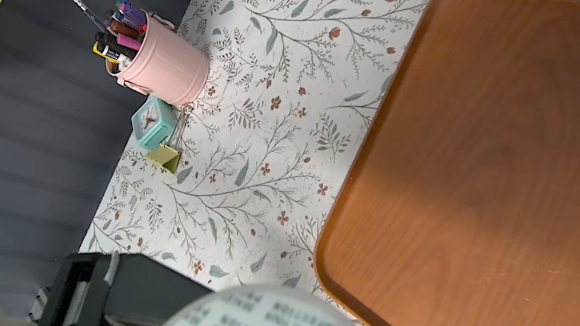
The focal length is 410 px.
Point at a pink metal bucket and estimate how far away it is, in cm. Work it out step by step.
Position in the image: (167, 70)
Edges: (138, 49), (202, 88)
Apparent size = sqrt((202 - 138)**2 + (88 - 49)**2) = 75 px
Actual size ~ 10.7 cm
Depth = focal length * actual size / apparent size = 410 * 10.7 / 75 = 58.5 cm
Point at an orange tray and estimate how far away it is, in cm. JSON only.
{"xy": [531, 169], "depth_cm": 30.6}
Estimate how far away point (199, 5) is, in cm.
69.1
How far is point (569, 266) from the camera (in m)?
0.275
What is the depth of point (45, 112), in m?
0.650
